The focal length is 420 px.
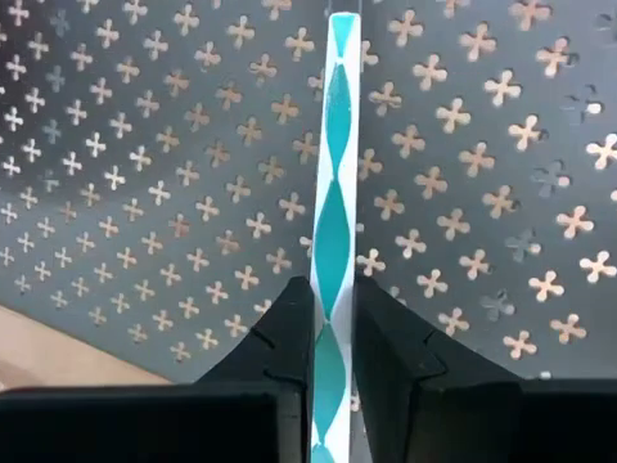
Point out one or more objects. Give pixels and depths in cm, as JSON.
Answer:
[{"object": "slim teal-and-white striped stick", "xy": [332, 180], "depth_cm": 9.3}]

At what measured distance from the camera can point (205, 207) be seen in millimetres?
124

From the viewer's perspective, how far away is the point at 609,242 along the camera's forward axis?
0.321 feet

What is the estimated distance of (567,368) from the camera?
10.6cm

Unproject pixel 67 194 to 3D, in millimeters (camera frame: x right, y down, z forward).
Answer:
(-81, -12, 137)

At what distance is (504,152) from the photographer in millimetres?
100

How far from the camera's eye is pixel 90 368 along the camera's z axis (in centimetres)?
33.4

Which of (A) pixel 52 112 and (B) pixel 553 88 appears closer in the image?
(B) pixel 553 88

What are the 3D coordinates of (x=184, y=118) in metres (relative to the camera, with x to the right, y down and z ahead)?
(-0.036, -0.033, 0.120)

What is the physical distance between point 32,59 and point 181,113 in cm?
5.7

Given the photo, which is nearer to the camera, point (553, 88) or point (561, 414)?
point (561, 414)

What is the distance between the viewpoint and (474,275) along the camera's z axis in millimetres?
107

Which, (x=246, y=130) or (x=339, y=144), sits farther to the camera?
(x=246, y=130)

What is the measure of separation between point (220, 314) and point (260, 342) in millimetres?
63

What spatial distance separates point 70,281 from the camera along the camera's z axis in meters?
0.144

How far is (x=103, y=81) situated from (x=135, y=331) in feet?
0.267

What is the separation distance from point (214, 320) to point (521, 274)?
88 millimetres

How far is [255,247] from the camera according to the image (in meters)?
0.122
